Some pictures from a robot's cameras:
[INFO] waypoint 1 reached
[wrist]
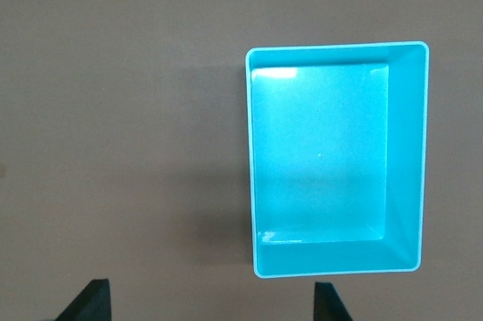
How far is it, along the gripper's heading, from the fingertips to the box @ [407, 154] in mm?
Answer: 347
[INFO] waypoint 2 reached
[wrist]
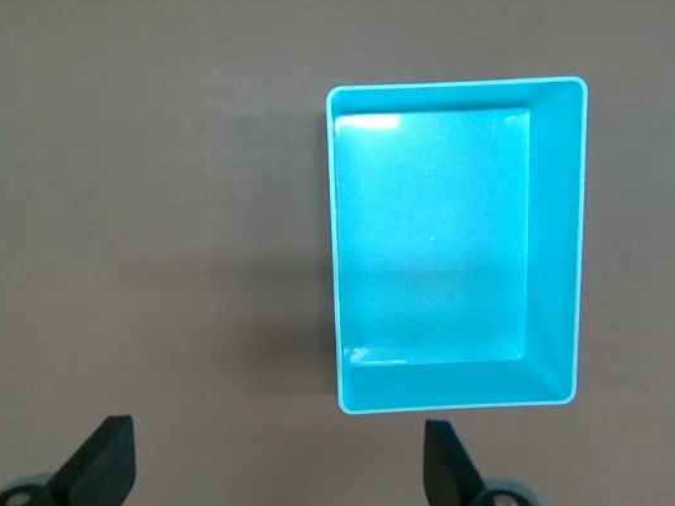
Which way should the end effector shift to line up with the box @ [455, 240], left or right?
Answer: right
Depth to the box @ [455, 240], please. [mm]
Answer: 569
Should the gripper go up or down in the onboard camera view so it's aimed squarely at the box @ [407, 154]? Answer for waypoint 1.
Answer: up
